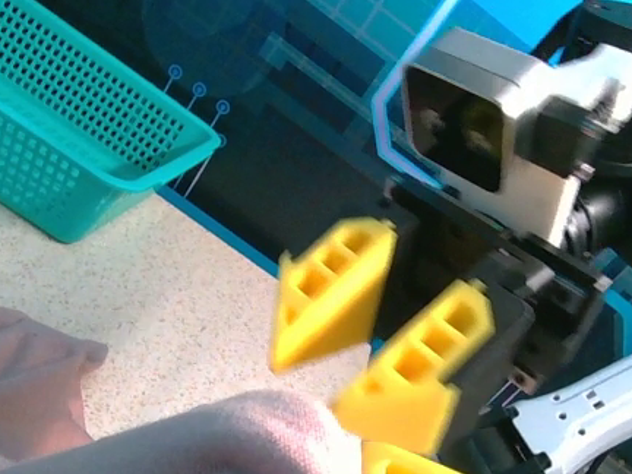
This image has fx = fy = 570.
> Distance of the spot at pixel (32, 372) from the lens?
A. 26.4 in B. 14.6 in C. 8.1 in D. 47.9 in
B.
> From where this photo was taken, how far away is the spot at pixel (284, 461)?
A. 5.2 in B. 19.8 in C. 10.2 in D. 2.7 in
D.
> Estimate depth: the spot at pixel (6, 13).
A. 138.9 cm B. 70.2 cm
B.
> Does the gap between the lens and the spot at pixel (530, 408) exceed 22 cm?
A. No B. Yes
B.
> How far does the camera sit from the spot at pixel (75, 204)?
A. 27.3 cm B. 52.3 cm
B.
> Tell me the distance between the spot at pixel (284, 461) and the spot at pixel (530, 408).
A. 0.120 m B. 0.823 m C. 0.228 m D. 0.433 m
D.
